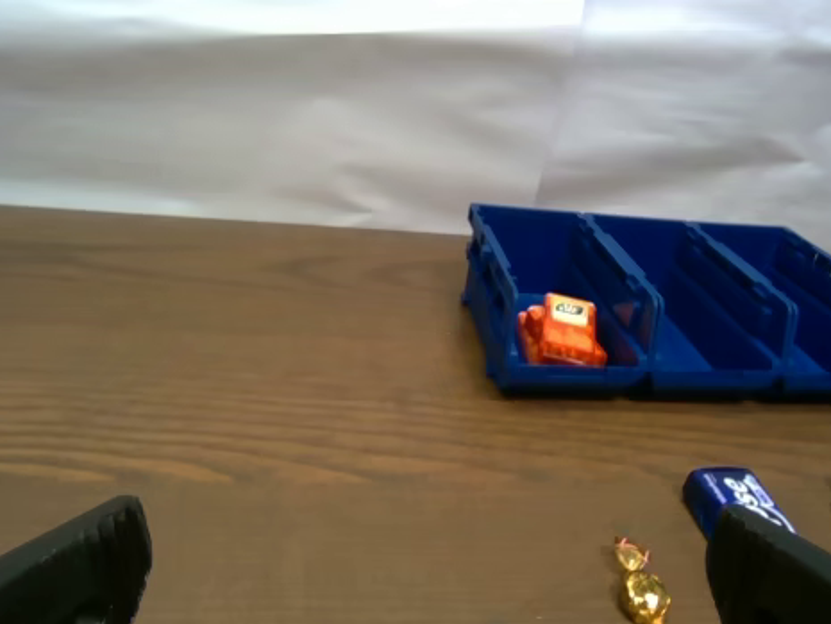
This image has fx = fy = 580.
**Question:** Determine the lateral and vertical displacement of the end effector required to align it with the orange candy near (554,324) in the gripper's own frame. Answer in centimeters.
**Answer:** You'd move 7.6 cm right and 10.5 cm down.

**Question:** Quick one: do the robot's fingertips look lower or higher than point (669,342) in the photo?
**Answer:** The robot's fingertips are lower in the photo.

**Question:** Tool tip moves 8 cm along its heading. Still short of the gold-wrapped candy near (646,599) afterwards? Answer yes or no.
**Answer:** yes

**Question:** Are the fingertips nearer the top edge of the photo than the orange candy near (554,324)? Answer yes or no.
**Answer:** No.

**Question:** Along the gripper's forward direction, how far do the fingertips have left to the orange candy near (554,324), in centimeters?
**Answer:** 29.1 cm in the pointing direction.

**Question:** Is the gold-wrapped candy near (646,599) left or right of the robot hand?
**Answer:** Pretty sure it's right.

